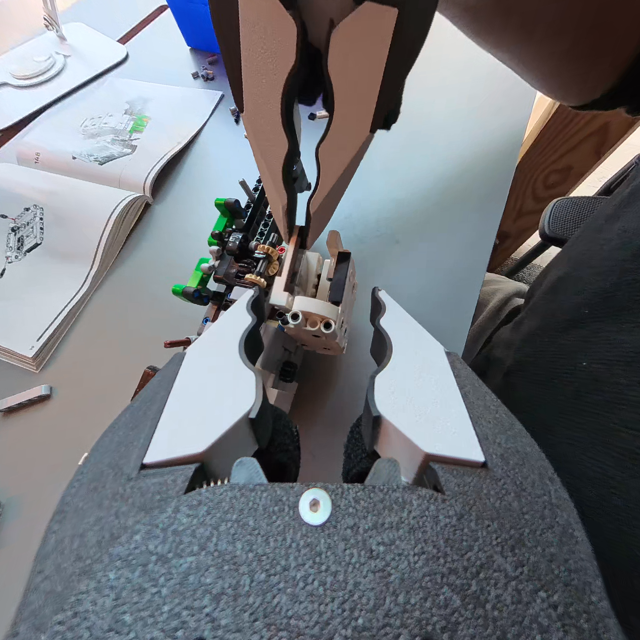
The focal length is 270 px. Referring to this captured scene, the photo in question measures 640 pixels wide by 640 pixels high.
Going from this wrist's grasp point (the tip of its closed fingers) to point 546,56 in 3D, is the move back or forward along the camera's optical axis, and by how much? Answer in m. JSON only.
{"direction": "forward", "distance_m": 0.036}

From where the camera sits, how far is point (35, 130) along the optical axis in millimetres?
315

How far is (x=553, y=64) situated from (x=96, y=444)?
333 mm

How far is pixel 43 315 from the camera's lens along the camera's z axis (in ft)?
0.78

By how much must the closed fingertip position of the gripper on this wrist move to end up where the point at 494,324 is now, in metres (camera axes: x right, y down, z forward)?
(0.244, 0.021, 0.223)

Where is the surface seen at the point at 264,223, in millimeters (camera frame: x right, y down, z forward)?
(-37, -64, 179)

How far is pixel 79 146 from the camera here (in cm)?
30.2

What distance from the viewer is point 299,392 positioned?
0.21 m

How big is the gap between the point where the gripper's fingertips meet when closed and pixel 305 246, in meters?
0.03

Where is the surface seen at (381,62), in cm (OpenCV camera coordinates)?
(2.5, -10.7, 11.1)

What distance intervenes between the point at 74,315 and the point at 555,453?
1.261ft

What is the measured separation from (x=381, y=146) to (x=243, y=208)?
213 mm

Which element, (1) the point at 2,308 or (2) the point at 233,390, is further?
(1) the point at 2,308

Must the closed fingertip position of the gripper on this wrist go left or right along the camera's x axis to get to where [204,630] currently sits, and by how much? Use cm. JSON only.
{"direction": "left", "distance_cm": 1.6}

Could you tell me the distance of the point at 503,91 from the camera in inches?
12.95

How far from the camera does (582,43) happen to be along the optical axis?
180mm

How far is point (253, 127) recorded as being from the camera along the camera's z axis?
0.416 ft

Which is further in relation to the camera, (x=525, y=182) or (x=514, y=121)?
(x=525, y=182)

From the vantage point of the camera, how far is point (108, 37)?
411 millimetres

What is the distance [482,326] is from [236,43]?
0.39m

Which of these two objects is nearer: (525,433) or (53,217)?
(525,433)

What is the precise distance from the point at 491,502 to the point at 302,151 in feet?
1.14

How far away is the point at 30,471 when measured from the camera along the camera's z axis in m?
0.20

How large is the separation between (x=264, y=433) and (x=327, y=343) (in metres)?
0.10

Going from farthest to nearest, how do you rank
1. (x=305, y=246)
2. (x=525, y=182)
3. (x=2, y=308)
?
(x=525, y=182) → (x=2, y=308) → (x=305, y=246)

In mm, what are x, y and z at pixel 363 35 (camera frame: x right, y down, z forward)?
(18, -115, 108)

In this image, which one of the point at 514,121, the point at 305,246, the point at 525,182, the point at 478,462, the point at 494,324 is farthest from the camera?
the point at 525,182
